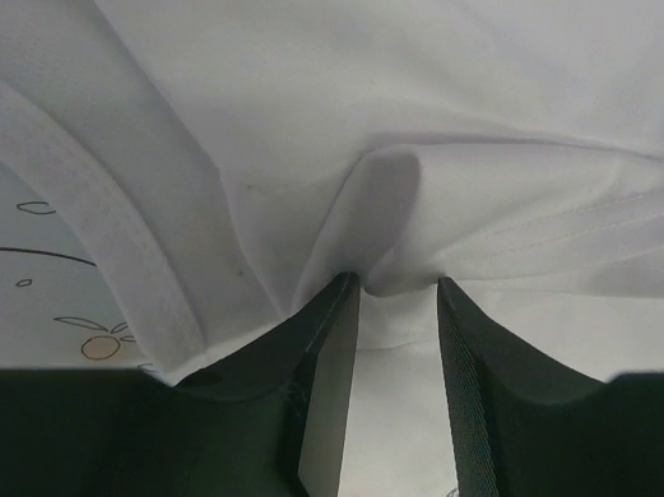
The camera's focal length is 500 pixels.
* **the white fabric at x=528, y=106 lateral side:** right
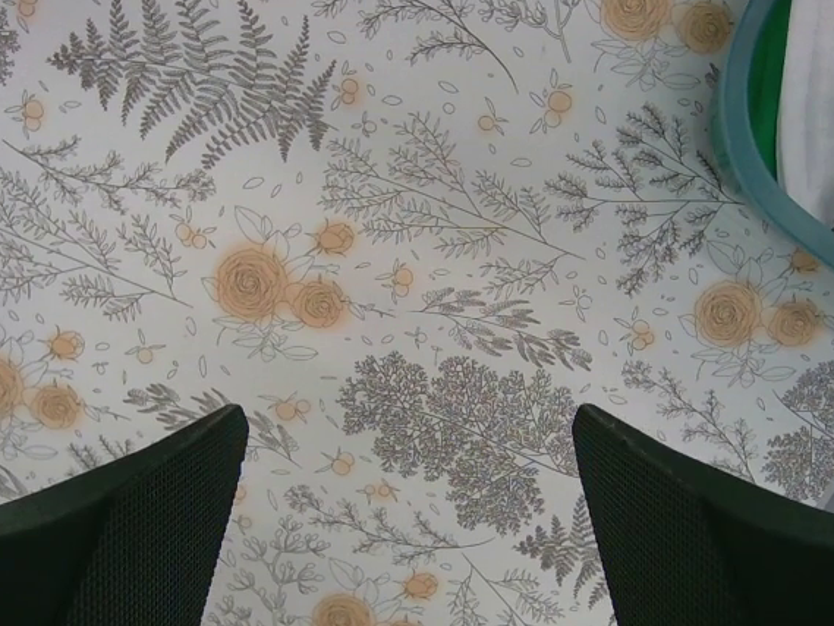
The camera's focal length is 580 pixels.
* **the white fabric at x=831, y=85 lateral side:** right
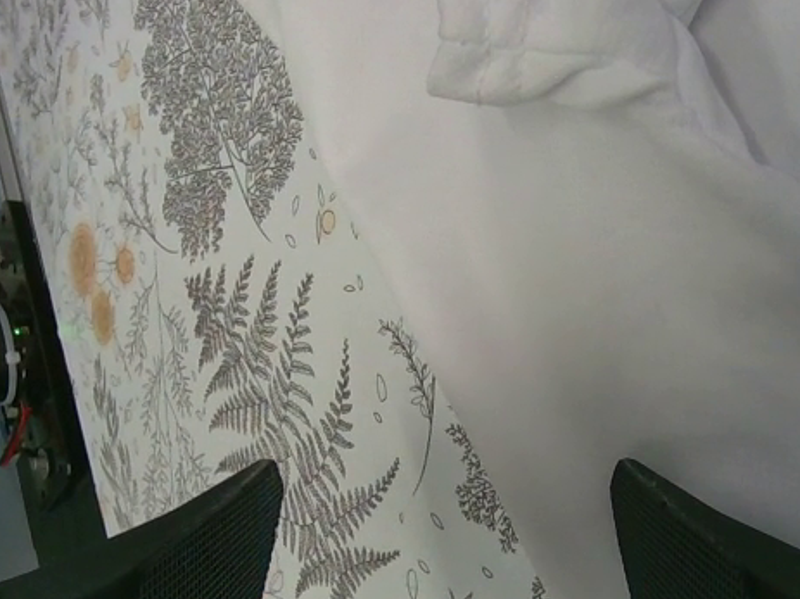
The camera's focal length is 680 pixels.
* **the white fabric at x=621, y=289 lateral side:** right
